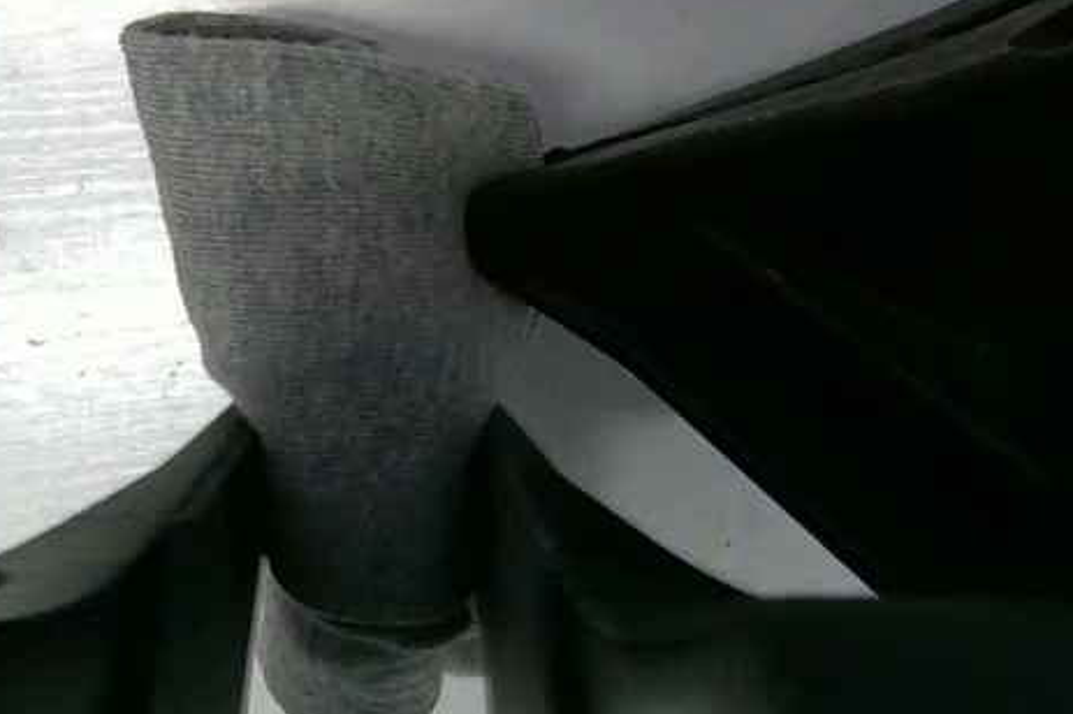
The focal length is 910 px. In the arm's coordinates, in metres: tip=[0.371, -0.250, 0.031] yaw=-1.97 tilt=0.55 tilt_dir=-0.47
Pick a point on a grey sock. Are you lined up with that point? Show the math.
Grey sock: at (318, 165)
Spot straight below the gripper: (375, 419)
Offset right in the image ≈ -0.006 m
Offset up in the image ≈ 0.046 m
Image right, in the arm's axes = (cos(yaw), sin(yaw)) = (cos(-1.97), sin(-1.97)) = (-0.389, -0.921)
Image up, in the arm's axes = (-sin(yaw), cos(yaw)) = (0.921, -0.389)
Move = offset right × image right + offset up × image up = -0.006 × (-0.389, -0.921) + 0.046 × (0.921, -0.389) = (0.045, -0.012) m
New position = tip + move = (0.371, -0.250) + (0.045, -0.012) = (0.416, -0.262) m
Distance to move = √(0.045² + (-0.012)²) = 0.047 m
Lined up (within 0.02 m)? 0.047 ≥ 0.02, so no
